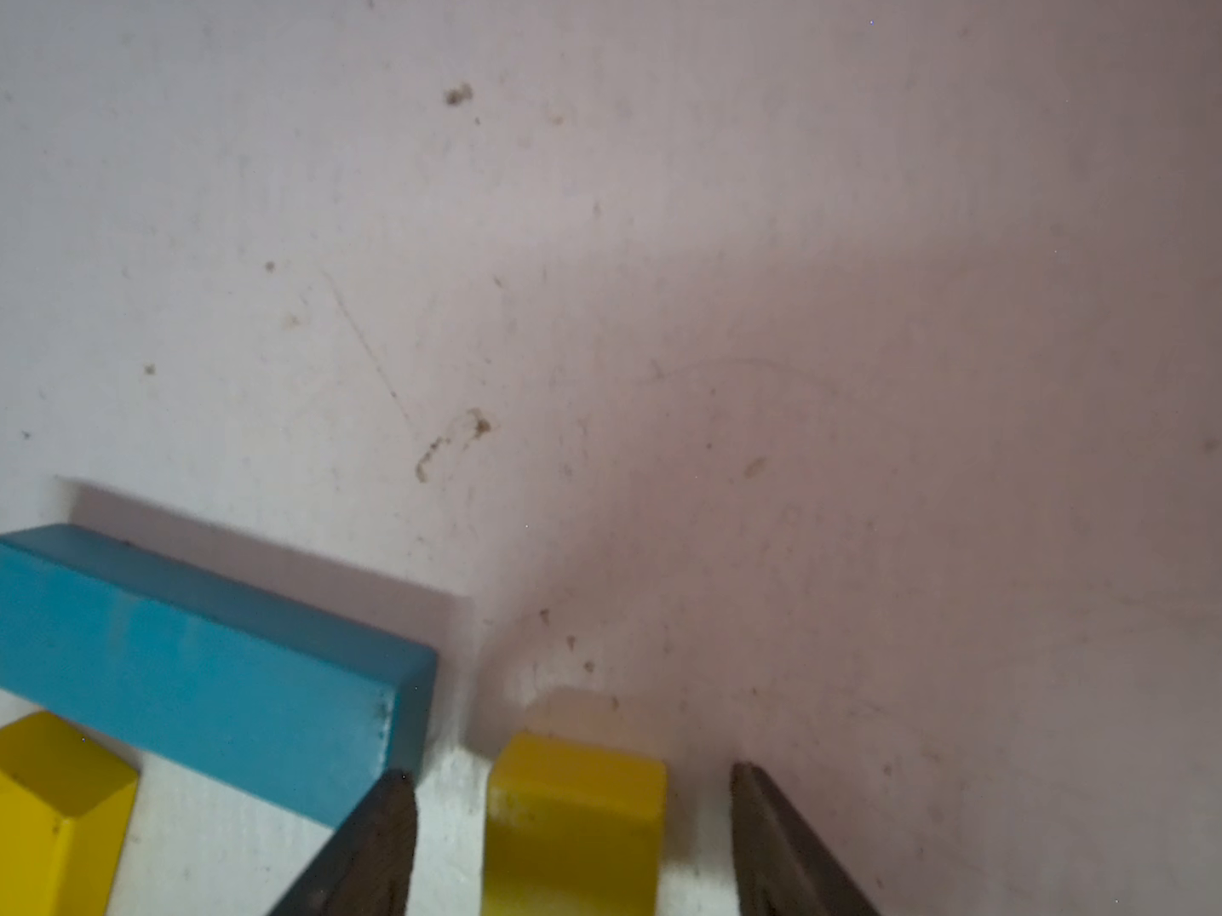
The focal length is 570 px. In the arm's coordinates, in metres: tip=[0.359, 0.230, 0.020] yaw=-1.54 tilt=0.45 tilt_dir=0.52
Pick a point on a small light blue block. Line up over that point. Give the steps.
Small light blue block: at (240, 682)
Where the gripper would land: (589, 801)
Error right in the picture ~ -0.063 m
Error up in the picture ~ 0.016 m
Picture right, in the arm's axes = (cos(yaw), sin(yaw)) = (cos(-1.54), sin(-1.54)) = (0.031, -1.000)
Picture up, in the arm's axes = (-sin(yaw), cos(yaw)) = (1.000, 0.031)
Move = error right * picture right + error up * picture up = -0.063 * (0.031, -1.000) + 0.016 * (1.000, 0.031) = (0.014, 0.063) m
Goal = tip + move = (0.359, 0.230) + (0.014, 0.063) = (0.373, 0.293) m
Distance to move = sqrt(0.014**2 + 0.063**2) = 0.065 m
Lined up before moving (within 0.02 m)? 0.065 >= 0.02, so no
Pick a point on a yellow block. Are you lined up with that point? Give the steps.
Yellow block: at (47, 792)
Where the gripper would land: (589, 801)
Error right in the picture ~ -0.114 m
Error up in the picture ~ -0.013 m
Picture right, in the arm's axes = (cos(yaw), sin(yaw)) = (cos(-1.54), sin(-1.54)) = (0.031, -1.000)
Picture up, in the arm's axes = (-sin(yaw), cos(yaw)) = (1.000, 0.031)
Move = error right * picture right + error up * picture up = -0.114 * (0.031, -1.000) + (-0.013) * (1.000, 0.031) = (-0.017, 0.114) m
Goal = tip + move = (0.359, 0.230) + (-0.017, 0.114) = (0.342, 0.344) m
Distance to move = sqrt((-0.017)**2 + 0.114**2) = 0.115 m
Lined up (within 0.02 m)? 0.115 >= 0.02, so no
